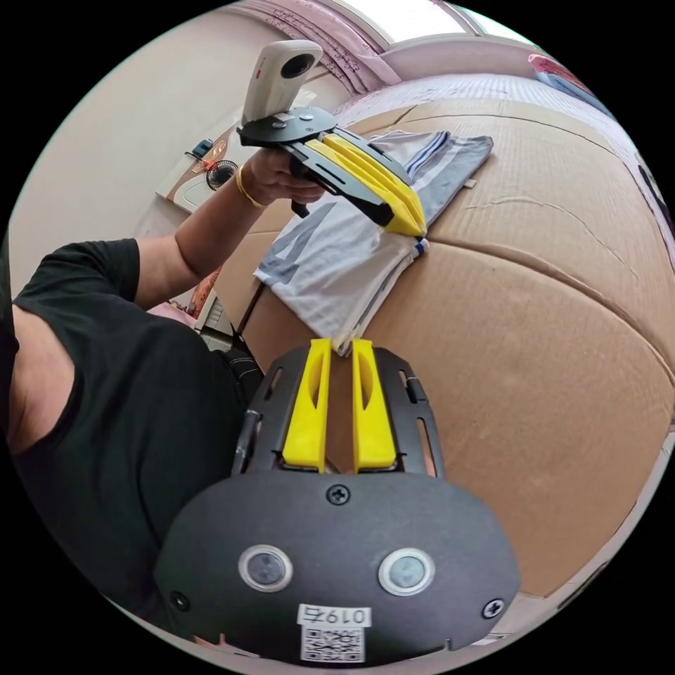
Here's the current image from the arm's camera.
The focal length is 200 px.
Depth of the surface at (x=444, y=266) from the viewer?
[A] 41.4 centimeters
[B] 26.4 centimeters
B
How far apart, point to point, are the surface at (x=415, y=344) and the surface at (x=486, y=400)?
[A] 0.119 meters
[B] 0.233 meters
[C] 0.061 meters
A
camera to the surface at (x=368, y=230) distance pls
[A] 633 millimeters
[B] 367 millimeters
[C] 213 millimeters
B
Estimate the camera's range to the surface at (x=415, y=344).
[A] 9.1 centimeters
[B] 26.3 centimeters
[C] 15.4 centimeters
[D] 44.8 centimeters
B
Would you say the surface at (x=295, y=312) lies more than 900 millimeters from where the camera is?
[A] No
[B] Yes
A
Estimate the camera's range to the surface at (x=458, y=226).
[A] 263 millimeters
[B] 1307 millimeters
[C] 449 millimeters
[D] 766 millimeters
A
